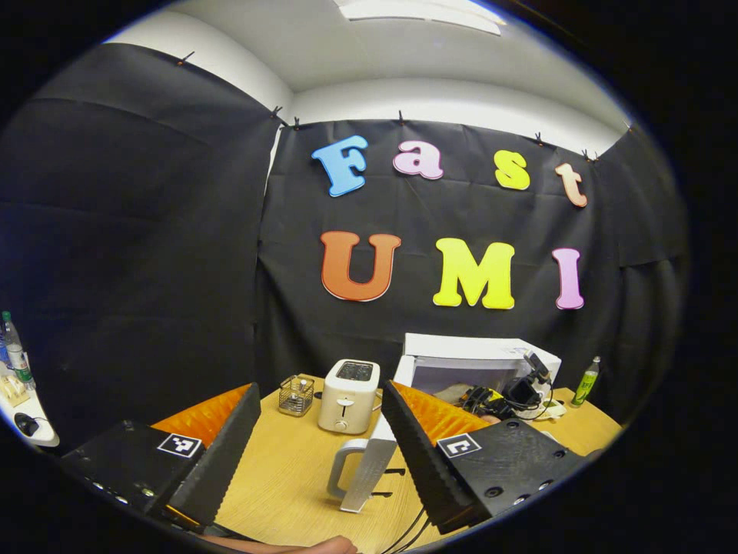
distance from camera to pixel (x=254, y=286) (millimeters): 879
pixel (x=473, y=188) z-depth (millimeters): 897
estimated depth of pixel (x=288, y=121) (millimeters): 1040
pixel (x=518, y=291) vs pixel (x=128, y=255) nearer: pixel (x=128, y=255)
measured distance pixel (x=518, y=291) to pixel (x=473, y=188) (millimeters): 492
pixel (x=198, y=116) distance to camera (millimeters): 538
